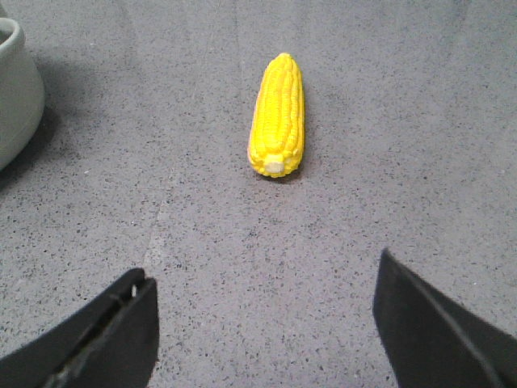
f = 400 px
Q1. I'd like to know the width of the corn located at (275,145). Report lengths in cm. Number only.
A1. 4.7

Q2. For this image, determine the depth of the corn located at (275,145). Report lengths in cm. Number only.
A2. 33.9

